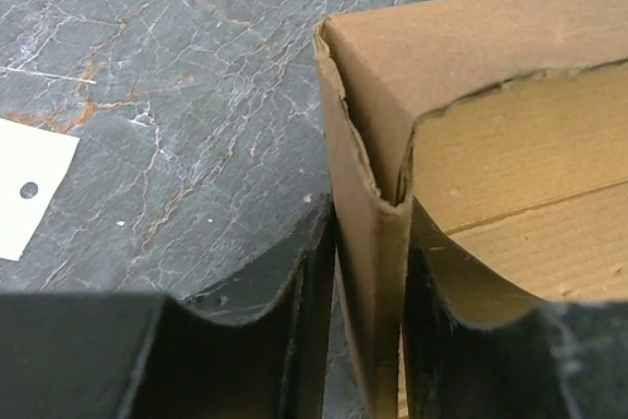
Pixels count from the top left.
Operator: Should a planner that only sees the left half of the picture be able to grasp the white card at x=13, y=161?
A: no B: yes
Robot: B
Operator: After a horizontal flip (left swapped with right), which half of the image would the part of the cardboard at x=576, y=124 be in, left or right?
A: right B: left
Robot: B
